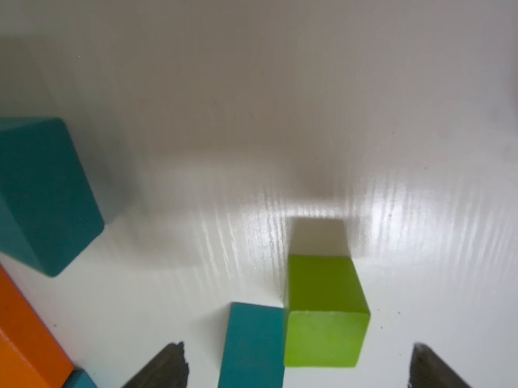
sideways alignment to the teal block at column 5, row 182: left by 0.076 meters
Cam view up-or-down from the gripper's centerline for the teal block at column 5, row 182: up
the orange bar at column 18, row 344 lateral position vs fingertips: left by 0.123 meters
depth reading for the teal block at column 5, row 182: 0.068 meters
